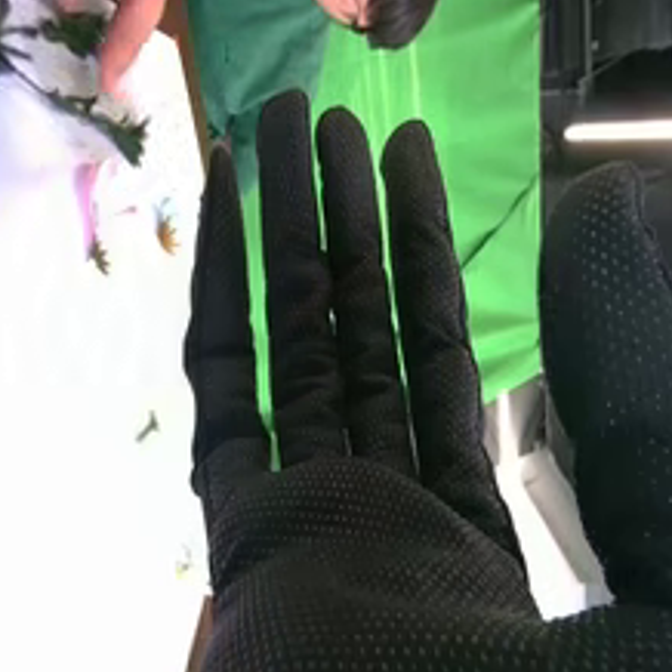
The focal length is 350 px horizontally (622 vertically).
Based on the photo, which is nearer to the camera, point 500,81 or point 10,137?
point 10,137

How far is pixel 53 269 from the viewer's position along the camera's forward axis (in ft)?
0.679

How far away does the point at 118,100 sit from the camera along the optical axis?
0.289 meters

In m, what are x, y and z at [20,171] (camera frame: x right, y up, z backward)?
(-0.178, 0.052, -0.196)

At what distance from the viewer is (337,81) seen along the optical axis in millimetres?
1396

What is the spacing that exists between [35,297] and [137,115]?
0.152 meters

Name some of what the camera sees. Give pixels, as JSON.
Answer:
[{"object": "light strip", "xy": [624, 131]}]

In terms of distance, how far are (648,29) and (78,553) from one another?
3.125m

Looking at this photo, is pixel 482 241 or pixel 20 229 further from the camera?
pixel 482 241

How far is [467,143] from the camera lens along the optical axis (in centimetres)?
145.4

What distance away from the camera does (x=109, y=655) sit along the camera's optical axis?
0.219 m

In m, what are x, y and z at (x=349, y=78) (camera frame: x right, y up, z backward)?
(0.055, 0.582, -1.396)

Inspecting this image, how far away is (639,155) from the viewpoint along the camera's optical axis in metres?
2.144

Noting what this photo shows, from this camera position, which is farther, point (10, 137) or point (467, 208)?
point (467, 208)

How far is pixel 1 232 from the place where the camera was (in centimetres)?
18.2

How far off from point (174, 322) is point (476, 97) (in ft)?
4.743

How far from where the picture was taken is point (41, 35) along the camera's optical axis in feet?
0.747

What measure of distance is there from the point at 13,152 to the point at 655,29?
3.078 metres
